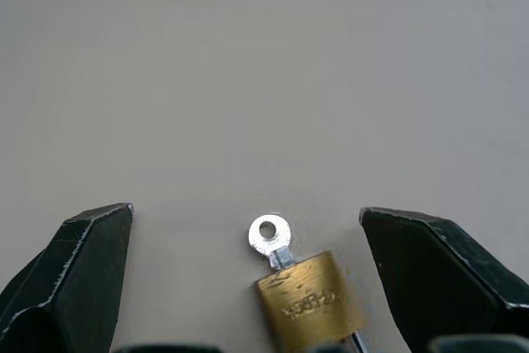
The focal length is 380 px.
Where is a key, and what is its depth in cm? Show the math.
Location: (311, 309)
Endpoints: (264, 309), (343, 278)
Span in pixels = √((343 - 264)² + (309 - 278)²) = 85 px
Real span ≈ 2.2 cm
Depth = focal length · real span / span in pixels = 380 · 2.2 / 85 = 9.8 cm
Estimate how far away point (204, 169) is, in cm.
11.1
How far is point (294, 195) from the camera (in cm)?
11.0
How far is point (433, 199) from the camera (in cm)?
11.2
